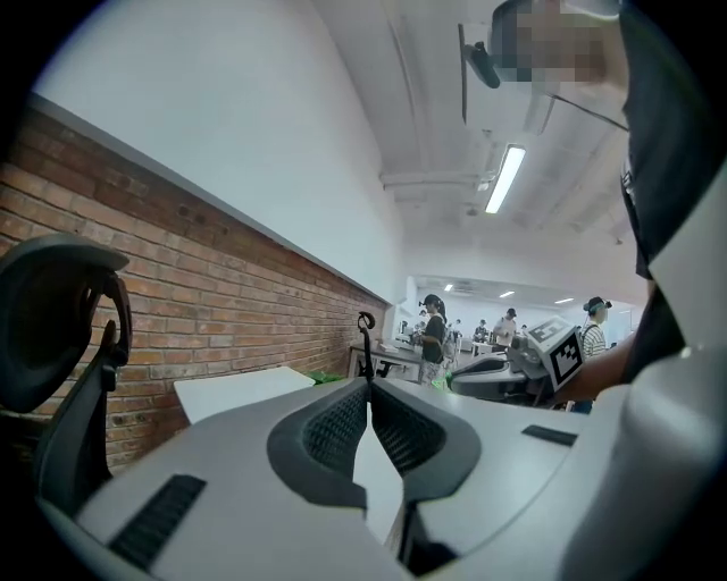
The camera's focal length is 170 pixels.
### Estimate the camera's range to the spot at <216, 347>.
I'd say 23.3 in.

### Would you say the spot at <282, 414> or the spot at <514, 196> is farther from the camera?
I'd go with the spot at <514, 196>.

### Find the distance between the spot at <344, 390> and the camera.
Looks like 3.6 in.

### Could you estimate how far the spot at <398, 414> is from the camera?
I'd estimate 3.0 in.

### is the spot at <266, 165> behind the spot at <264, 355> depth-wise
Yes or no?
no

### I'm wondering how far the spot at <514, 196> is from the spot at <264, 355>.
approx 151.0 in

